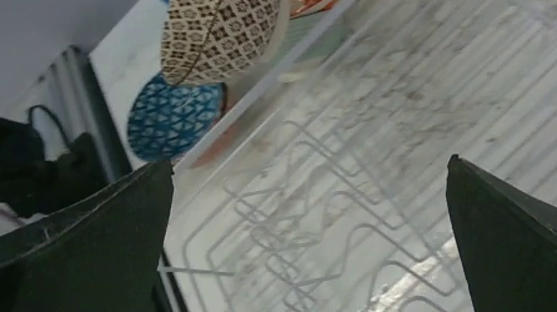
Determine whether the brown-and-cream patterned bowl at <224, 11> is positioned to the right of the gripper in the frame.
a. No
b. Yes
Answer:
a.
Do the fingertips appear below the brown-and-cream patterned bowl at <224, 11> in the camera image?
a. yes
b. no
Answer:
a.
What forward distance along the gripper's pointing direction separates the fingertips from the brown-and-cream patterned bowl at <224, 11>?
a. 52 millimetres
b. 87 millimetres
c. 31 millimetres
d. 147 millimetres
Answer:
d.
